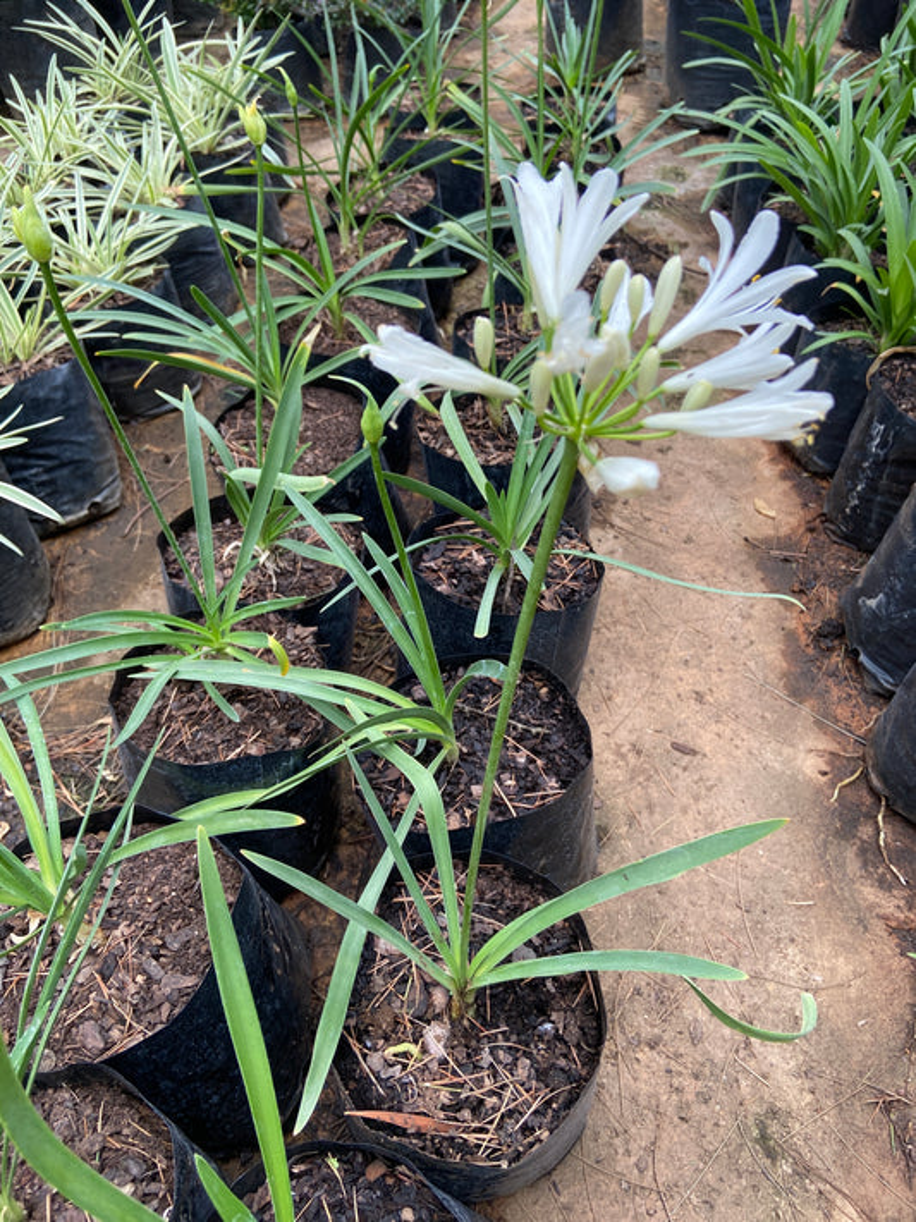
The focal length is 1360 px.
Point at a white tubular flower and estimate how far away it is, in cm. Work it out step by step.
Position in the image: (755, 411)
Edges: (645, 427), (832, 396)
Size in pixels = sqrt((832 - 645)**2 + (427 - 396)**2) = 190 px
True size ~ 6.1 cm
Distance = focal length * true size / size in pixels = 1360 * 6.1 / 190 = 43.7 cm
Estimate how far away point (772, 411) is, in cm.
43.2
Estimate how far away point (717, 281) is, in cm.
47.3
